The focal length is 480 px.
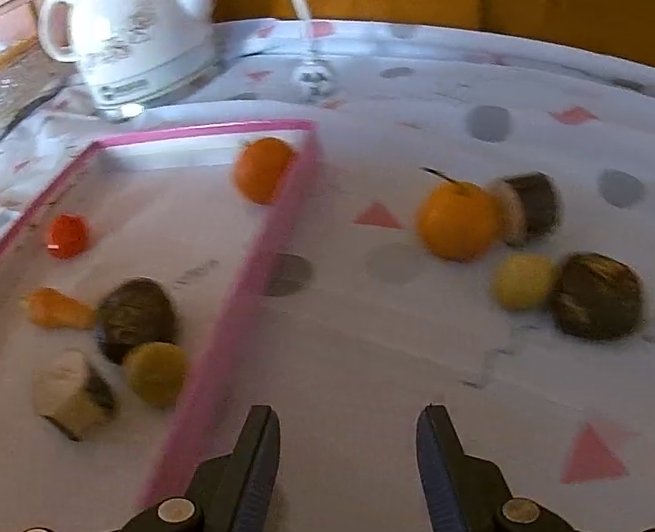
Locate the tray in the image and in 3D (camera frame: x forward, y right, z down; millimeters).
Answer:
(240, 291), at (201, -37, 11)

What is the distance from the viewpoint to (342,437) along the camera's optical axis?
0.176 meters

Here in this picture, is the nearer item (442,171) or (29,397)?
(29,397)

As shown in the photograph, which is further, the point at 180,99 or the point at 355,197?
the point at 180,99

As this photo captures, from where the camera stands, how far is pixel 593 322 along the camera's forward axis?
184 millimetres

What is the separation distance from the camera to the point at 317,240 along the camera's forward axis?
0.848 ft

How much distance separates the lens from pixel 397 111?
33.6 centimetres

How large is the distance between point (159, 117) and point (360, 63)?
7.75 inches

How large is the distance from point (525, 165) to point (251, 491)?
27.1 cm

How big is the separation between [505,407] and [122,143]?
1.040ft

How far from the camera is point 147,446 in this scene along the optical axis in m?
0.178

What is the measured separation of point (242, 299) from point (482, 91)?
275 millimetres

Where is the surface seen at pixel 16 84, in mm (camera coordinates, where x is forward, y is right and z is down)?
(538, -433, -256)

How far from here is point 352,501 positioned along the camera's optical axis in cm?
15.6

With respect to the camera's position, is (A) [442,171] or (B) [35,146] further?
(B) [35,146]

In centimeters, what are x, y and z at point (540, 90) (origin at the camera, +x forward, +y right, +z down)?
(35.1, 17.3, -14.6)

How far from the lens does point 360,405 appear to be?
0.609 feet

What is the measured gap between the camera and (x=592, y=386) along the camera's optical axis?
0.176m
